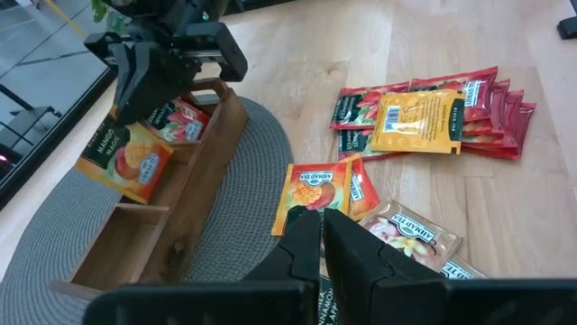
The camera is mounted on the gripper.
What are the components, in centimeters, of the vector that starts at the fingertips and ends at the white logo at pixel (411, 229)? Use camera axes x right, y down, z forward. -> [8.2, 3.0, 11.2]
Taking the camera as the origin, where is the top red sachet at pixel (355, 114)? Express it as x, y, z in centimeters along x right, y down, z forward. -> [6.9, -5.5, 31.0]
